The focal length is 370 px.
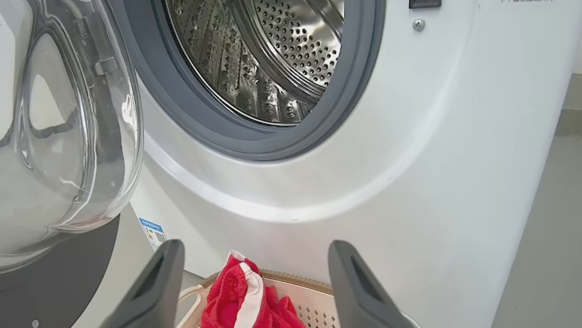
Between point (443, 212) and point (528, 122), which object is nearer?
point (528, 122)

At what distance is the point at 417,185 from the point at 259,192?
203 mm

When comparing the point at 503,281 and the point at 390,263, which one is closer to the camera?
the point at 503,281

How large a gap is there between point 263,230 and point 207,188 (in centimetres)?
10.3

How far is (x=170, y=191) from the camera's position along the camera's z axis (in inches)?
21.55

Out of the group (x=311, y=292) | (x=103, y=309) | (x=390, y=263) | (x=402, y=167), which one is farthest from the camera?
(x=103, y=309)

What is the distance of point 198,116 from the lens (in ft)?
1.55

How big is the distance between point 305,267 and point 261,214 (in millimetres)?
91

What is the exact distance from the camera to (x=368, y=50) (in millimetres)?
311

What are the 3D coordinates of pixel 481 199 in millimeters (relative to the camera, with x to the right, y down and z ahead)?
(153, 30, 313)

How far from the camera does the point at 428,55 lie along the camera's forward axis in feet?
0.96

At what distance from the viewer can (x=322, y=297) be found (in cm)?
46.4

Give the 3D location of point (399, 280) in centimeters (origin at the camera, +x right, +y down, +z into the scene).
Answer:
(11.8, 12.6, 40.5)

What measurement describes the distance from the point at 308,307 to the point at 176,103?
0.32 m

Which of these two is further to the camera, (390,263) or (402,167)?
(390,263)

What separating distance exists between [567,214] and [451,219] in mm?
525

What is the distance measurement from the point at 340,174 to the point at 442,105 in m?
0.13

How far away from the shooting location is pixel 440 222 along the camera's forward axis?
1.122 feet

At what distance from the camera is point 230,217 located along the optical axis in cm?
50.1

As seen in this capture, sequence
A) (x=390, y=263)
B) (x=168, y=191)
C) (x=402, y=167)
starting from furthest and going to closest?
(x=168, y=191) → (x=390, y=263) → (x=402, y=167)

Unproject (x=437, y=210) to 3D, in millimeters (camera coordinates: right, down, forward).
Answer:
(129, 41, 337)

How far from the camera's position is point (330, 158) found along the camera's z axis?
390 mm

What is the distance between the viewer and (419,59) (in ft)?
0.97
